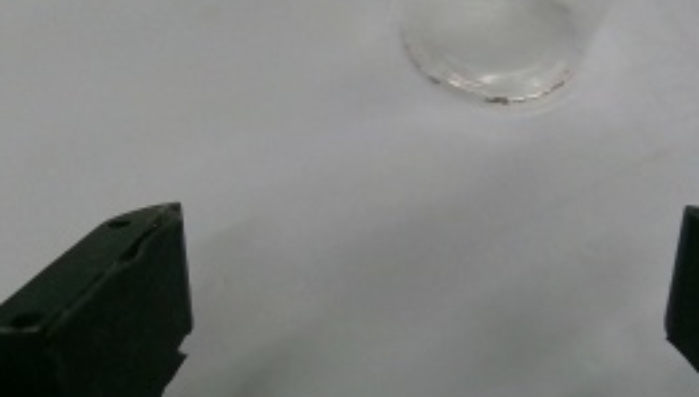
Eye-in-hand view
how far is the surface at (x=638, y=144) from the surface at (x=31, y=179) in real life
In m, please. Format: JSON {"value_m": 0.146}
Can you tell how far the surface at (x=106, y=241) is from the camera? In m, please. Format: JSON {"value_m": 0.081}
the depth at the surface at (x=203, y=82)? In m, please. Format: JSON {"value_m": 0.154}
